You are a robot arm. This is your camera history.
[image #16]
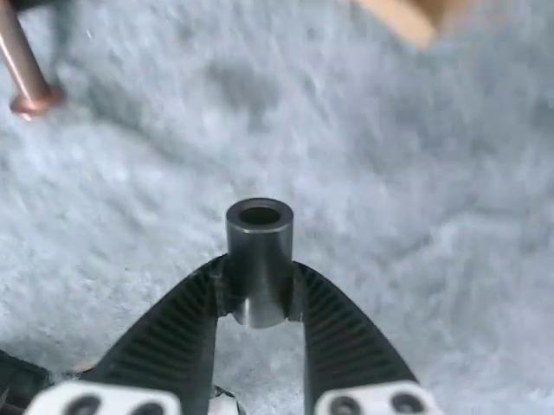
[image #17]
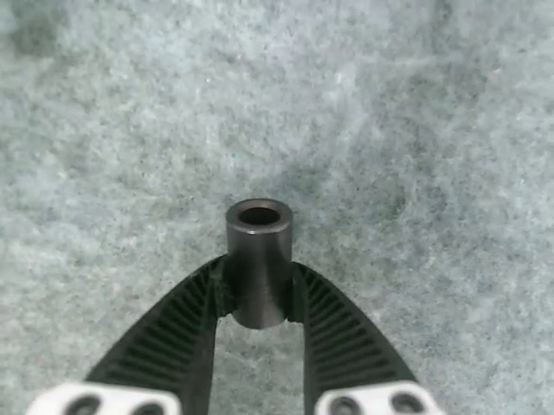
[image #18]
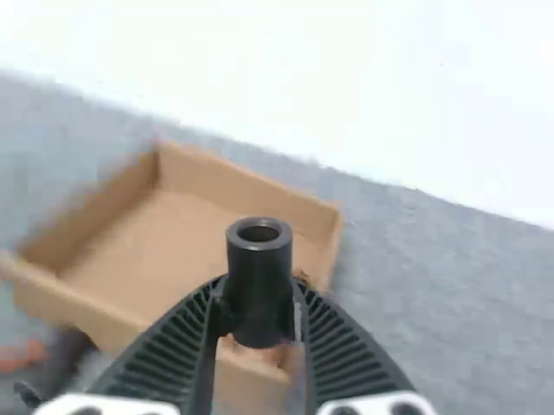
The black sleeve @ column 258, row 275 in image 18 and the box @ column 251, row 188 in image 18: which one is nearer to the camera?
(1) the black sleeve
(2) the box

1

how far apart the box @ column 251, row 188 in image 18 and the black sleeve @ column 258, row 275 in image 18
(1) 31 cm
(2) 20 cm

2

